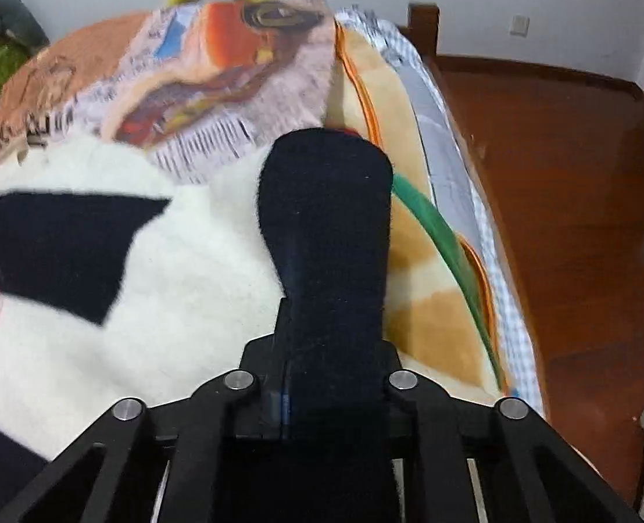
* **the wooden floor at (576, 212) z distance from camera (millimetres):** 902
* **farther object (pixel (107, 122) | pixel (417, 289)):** pixel (107, 122)
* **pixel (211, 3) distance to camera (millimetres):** 498
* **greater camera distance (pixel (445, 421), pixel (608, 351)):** pixel (608, 351)
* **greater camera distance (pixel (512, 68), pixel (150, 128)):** pixel (512, 68)
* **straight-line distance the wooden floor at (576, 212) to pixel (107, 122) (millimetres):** 1176
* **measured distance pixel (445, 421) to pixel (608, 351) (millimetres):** 955
